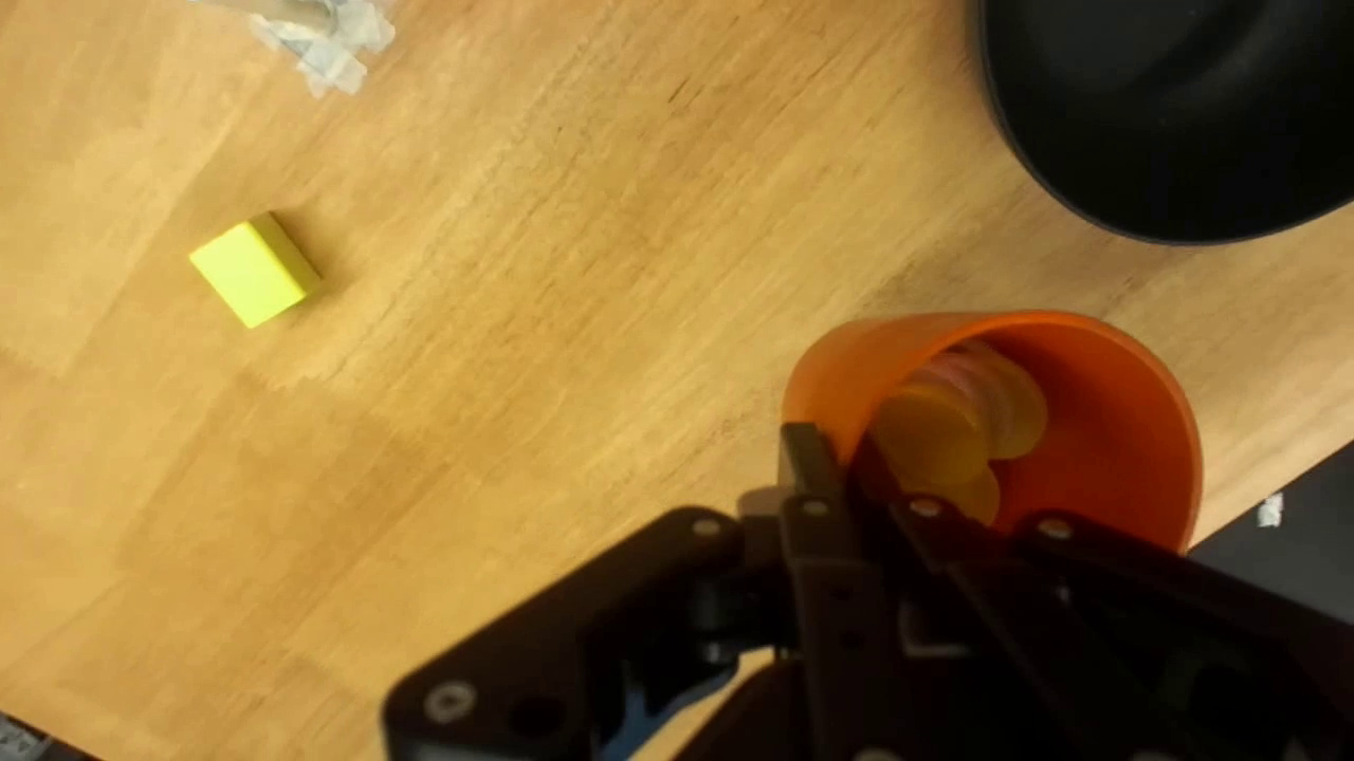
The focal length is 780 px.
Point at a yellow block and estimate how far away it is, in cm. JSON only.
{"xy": [251, 262], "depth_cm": 29.4}
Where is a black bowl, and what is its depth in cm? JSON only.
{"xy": [1172, 101], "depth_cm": 29.2}
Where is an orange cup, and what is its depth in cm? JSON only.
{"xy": [1112, 468], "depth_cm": 18.6}
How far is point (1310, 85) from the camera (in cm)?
27.1
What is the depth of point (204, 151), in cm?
30.2
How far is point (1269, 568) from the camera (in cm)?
75.6
